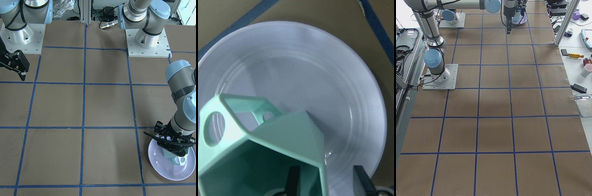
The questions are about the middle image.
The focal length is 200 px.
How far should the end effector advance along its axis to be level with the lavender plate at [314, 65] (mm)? 50
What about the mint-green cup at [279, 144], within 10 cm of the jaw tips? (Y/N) Y
